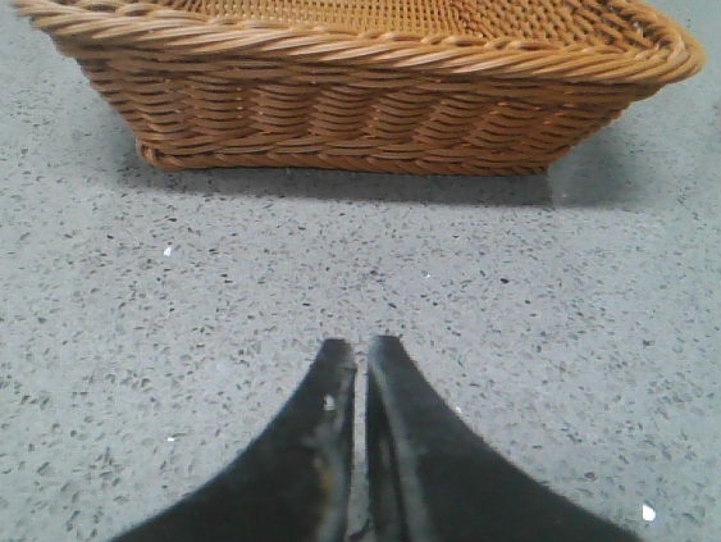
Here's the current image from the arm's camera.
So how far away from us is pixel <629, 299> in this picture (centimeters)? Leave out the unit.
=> 21.5
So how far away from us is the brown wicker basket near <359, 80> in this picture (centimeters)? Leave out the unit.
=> 20.4
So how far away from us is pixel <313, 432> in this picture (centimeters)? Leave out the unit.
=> 8.0
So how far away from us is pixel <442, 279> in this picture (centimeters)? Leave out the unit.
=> 21.2
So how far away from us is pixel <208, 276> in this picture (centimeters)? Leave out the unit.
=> 20.0
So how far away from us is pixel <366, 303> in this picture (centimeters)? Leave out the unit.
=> 19.9
